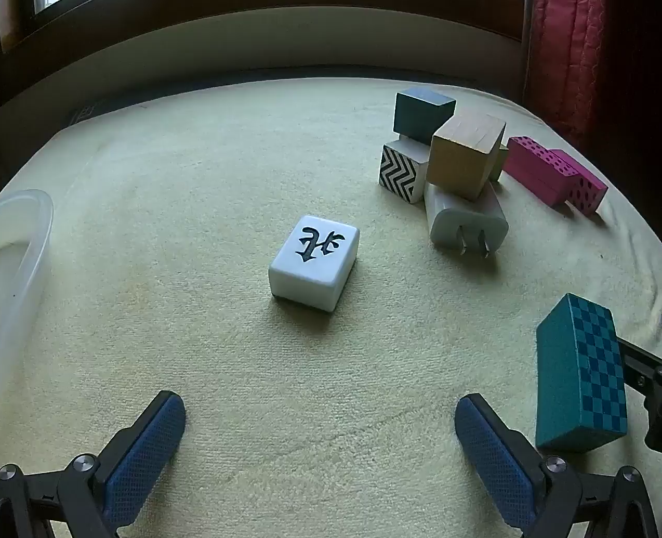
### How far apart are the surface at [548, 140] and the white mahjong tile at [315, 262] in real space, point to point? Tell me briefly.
Best guess: 15.0 inches.

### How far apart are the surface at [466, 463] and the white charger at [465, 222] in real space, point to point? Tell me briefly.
Best guess: 4.2 inches.

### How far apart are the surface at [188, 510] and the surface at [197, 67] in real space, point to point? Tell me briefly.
Best guess: 23.5 inches.

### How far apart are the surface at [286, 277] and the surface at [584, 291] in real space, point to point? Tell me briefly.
Best guess: 6.6 inches.

